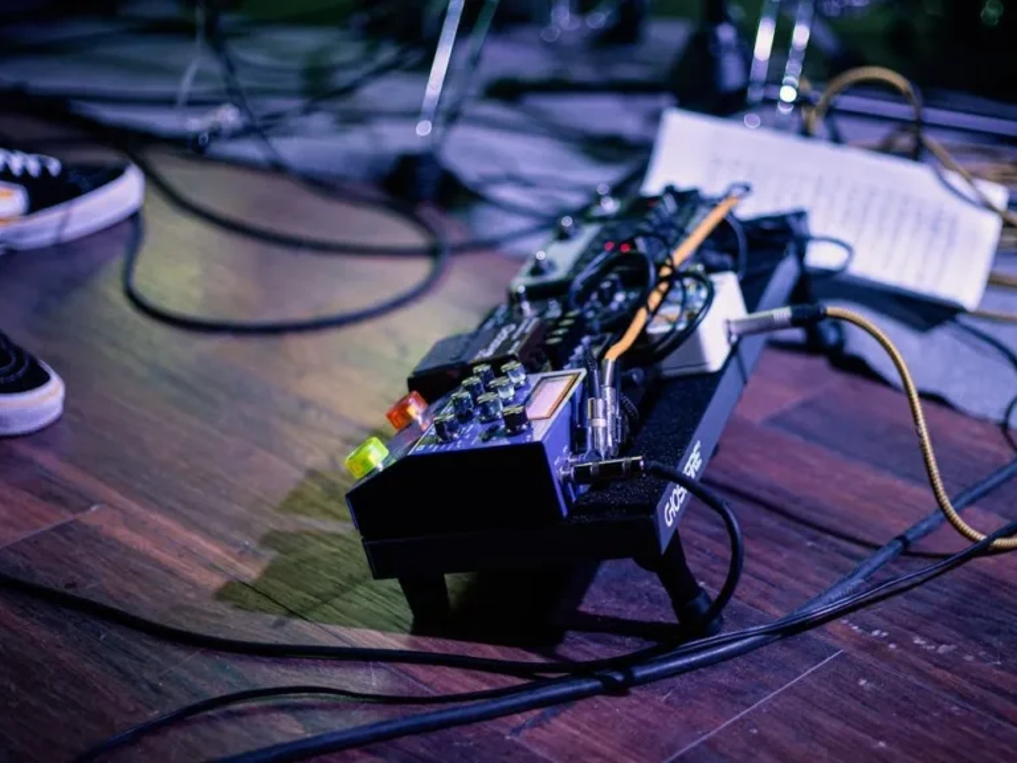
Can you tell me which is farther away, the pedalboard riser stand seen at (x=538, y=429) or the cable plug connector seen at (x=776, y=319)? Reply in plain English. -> The cable plug connector is the more distant one.
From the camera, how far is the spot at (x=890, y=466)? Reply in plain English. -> I'd estimate 1.39 m.
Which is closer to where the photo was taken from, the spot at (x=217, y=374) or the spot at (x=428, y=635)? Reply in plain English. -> The spot at (x=428, y=635) is in front.
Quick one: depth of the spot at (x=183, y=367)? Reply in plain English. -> Estimated at 1.62 m.
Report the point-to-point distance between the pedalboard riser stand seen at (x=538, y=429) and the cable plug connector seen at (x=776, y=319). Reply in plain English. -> The distance is about 0.28 m.
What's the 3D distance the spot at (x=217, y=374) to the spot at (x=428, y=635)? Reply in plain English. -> About 0.53 m, straight-line.
